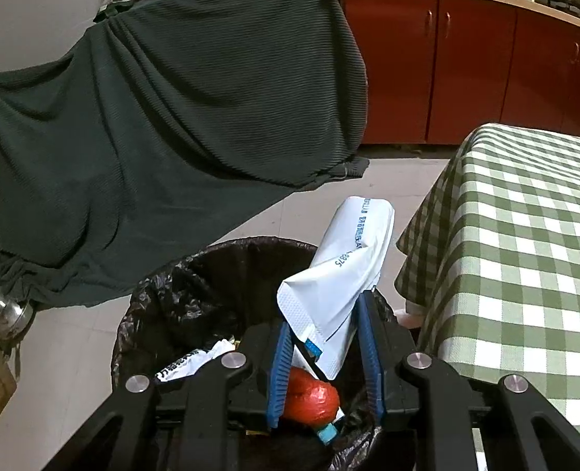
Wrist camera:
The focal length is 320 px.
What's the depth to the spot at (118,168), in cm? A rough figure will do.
112 centimetres

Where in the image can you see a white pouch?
(346,271)

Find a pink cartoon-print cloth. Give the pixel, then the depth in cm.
Not in the image

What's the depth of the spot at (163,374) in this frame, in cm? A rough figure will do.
25 centimetres

